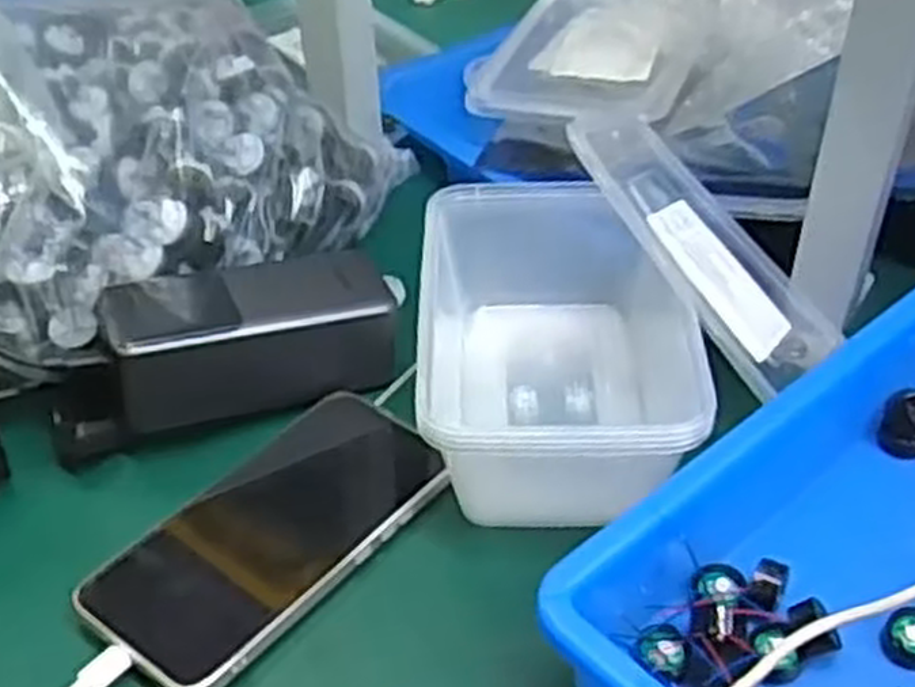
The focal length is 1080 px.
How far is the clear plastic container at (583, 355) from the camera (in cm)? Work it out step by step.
Edge pixels: (572, 182), (572, 528)
True span ≈ 15.5 cm
Span in pixels = 528 − 182 = 346 px
Depth = focal length × true span ÷ span in pixels = 1080 × 15.5 ÷ 346 = 48.4 cm
